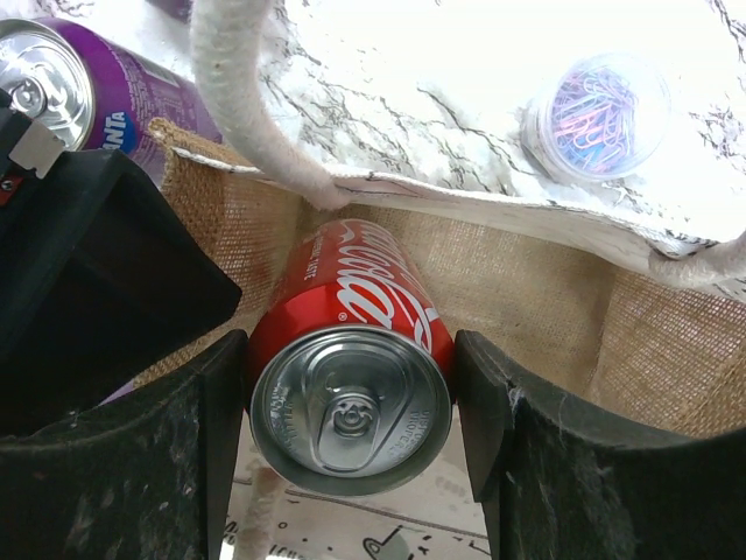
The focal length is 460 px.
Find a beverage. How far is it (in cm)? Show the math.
Location: (351, 347)
Opposite edges: (249, 354), (451, 360)
Span in the image = sqrt((451 - 249)^2 + (360 - 354)^2) = 202 px
Real span: about 5.5 cm
Distance = focal length * real span / span in the image = 460 * 5.5 / 202 = 12.5 cm
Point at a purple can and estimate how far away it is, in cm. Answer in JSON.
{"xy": [97, 93], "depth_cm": 17.2}
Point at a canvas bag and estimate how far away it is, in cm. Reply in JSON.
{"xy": [654, 352], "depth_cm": 22.2}
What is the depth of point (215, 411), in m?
0.107
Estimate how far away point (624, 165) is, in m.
0.223
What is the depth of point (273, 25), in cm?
26.7
